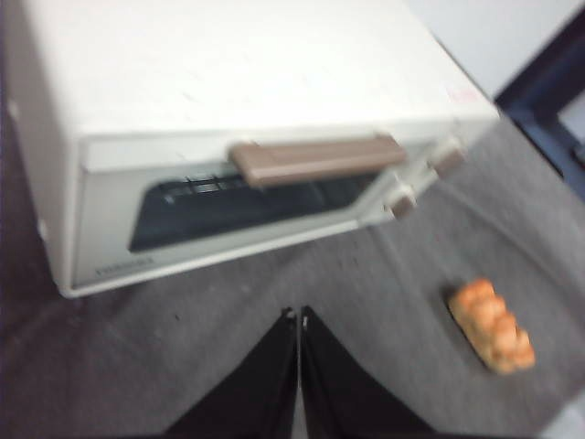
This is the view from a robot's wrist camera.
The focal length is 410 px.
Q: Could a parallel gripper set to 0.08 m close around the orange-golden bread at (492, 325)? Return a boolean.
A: true
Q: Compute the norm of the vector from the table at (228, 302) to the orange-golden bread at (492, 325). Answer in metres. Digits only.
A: 0.293
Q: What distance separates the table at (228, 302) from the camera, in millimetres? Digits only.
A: 387
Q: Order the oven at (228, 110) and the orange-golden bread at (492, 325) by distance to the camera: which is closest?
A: oven
